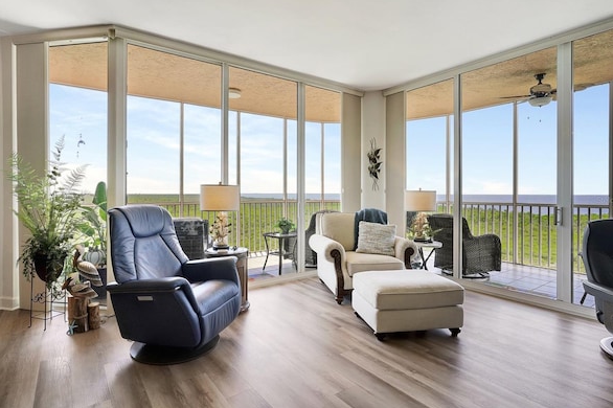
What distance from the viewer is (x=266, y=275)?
4322mm

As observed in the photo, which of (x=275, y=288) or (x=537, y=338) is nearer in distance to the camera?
(x=537, y=338)

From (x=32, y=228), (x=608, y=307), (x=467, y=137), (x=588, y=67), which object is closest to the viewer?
(x=608, y=307)

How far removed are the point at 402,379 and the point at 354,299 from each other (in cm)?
104

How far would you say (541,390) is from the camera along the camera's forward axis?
191cm

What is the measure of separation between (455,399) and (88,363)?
7.87 ft

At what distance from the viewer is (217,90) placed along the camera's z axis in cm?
390

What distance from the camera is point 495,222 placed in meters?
4.23

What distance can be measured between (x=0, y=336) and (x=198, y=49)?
3.31 meters

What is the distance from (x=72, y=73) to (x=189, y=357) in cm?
342

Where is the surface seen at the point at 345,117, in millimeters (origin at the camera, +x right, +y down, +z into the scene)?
(628, -1394, 5052)

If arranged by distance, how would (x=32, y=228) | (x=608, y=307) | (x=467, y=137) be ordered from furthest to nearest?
(x=467, y=137) → (x=32, y=228) → (x=608, y=307)

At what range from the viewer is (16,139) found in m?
3.23

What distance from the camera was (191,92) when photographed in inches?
159

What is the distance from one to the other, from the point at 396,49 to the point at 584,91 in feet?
6.49

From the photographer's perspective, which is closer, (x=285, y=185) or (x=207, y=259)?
(x=207, y=259)

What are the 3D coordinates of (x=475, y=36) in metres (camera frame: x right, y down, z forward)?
(1.77, -1.77, 3.32)

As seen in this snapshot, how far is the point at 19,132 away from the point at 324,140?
3.75 meters

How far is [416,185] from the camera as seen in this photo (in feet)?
16.0

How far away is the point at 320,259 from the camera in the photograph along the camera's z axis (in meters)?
4.03

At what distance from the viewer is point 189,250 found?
3.43 m

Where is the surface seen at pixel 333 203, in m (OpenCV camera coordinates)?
(0.43, -0.01, 5.12)

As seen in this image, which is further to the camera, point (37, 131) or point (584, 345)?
point (37, 131)
